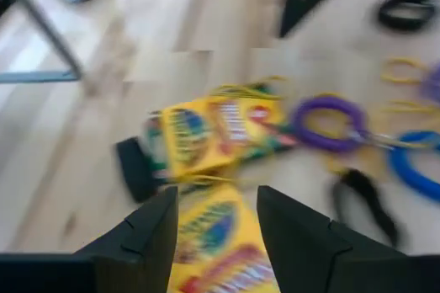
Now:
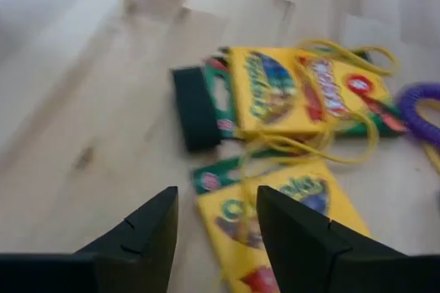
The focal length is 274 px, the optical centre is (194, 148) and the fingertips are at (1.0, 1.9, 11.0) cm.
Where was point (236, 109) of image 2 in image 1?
[168, 160]
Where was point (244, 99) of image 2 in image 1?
[171, 151]
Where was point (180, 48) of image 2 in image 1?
[126, 118]
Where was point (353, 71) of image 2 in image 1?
[254, 103]
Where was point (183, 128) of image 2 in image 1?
[129, 187]
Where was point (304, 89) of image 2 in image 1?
[216, 130]
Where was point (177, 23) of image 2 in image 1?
[124, 96]
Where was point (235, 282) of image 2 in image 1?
[173, 291]
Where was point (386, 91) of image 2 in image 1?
[281, 113]
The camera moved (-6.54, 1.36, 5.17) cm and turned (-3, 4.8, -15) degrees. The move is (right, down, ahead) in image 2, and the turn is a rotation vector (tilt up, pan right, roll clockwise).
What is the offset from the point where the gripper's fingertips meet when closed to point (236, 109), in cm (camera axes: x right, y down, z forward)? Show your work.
Match in image 1: (168, 160)
Lens distortion: small
Corrected for the turn = (168, 160) rotated by (3, -4.8, 15) degrees = (144, 136)
Shift in x = 144 - 236 = -92 px
Pixels from centre = 144 - 194 = -50 px
Depth = (focal length × move right - pixels from centre × move ahead) / shift = (274 × (-6.54) - (-50) × 5.17) / (-92) = (-1791.96 - (-258.5)) / (-92) = -1533.46 / (-92) = 16.7 cm
Right of the camera = (x - centre x) × depth / focal length = (236 - 194) × 16.7 / 274 = 2.6 cm
Down from the camera = (y - centre y) × depth / focal length = (109 - 148) × 16.7 / 274 = -2.4 cm
Offset = (right, down, depth) - fingertips = (2.6, -2.4, 16.7) - (1.0, 1.9, 11.0) = (1.6, -4.3, 5.7) cm
If I closed now, would that point be between the fingertips? no
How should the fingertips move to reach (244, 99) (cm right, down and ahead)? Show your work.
Match in image 1: (171, 151)
Lens distortion: small
Corrected for the turn = (171, 151) rotated by (3, -4.8, 15) degrees = (150, 128)
Shift in x = 150 - 244 = -94 px
Pixels from centre = 150 - 194 = -44 px
Depth = (focal length × move right - pixels from centre × move ahead) / shift = (274 × (-6.54) - (-44) × 5.17) / (-94) = (-1791.96 - (-227.48)) / (-94) = -1564.48 / (-94) = 16.6 cm
Right of the camera = (x - centre x) × depth / focal length = (244 - 194) × 16.6 / 274 = 3.0 cm
Down from the camera = (y - centre y) × depth / focal length = (99 - 148) × 16.6 / 274 = -3.0 cm
Offset = (right, down, depth) - fingertips = (3.0, -3.0, 16.6) - (1.0, 1.9, 11.0) = (2.0, -4.9, 5.6) cm
If I closed now, would that point be between the fingertips? no
